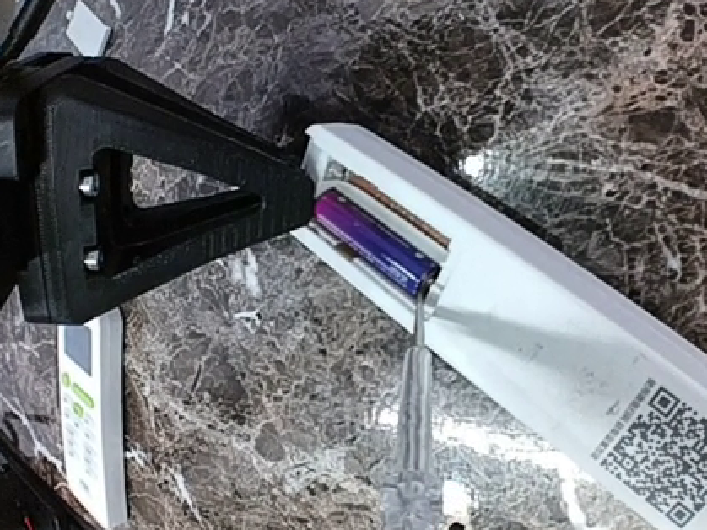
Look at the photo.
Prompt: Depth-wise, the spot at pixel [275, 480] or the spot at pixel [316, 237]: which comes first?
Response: the spot at pixel [316, 237]

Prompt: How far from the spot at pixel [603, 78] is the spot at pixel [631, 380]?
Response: 0.075 m

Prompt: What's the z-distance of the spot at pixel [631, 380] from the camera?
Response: 0.111 m

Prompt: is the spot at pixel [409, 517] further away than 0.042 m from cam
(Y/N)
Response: Y

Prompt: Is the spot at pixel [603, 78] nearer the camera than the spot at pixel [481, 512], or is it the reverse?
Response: the spot at pixel [603, 78]

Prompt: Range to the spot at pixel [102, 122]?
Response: 0.129 m

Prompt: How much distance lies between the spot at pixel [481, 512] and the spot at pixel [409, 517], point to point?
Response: 0.081 m

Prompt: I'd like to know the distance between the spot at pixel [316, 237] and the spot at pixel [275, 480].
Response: 0.108 m

